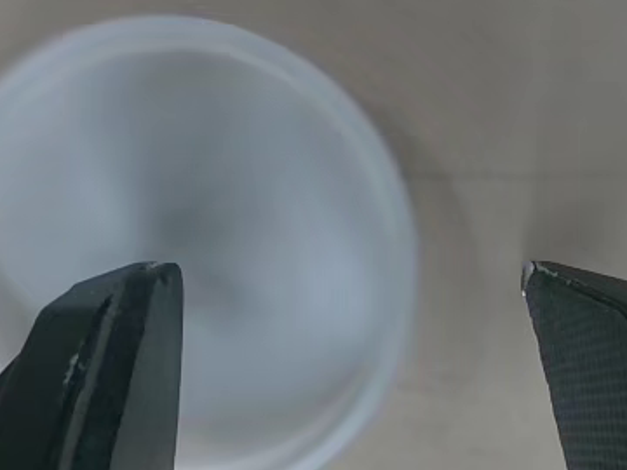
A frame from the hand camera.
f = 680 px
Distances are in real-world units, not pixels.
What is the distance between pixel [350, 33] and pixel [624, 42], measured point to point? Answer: 4.1 centimeters or so.
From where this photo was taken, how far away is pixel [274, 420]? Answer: It's 10.1 centimeters away.
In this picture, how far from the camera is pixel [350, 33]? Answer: Estimated at 10.1 centimeters.
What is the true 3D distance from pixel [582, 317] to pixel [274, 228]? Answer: roughly 4.3 centimeters
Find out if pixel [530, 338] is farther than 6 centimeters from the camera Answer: yes
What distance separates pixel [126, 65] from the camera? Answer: Approximately 10.1 centimeters.
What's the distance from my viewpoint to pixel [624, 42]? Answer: I'd say 10.1 centimeters.
